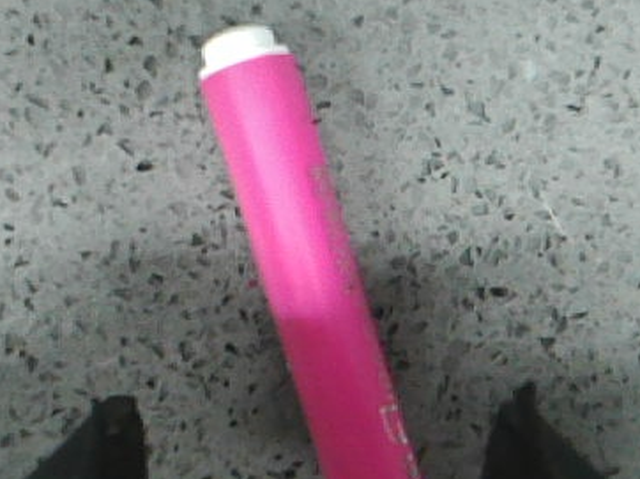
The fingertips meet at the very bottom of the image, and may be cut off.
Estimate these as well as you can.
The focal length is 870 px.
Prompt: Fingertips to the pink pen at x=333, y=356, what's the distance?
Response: Approximately 22 millimetres.

